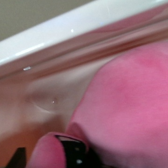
In the wrist camera image, the vertical offset of the toy at pixel column 151, row 117 from the gripper's pointing line is 4.6 cm up.
The side-to-side move that centers the gripper on the toy at pixel column 151, row 117 is 6.6 cm right.
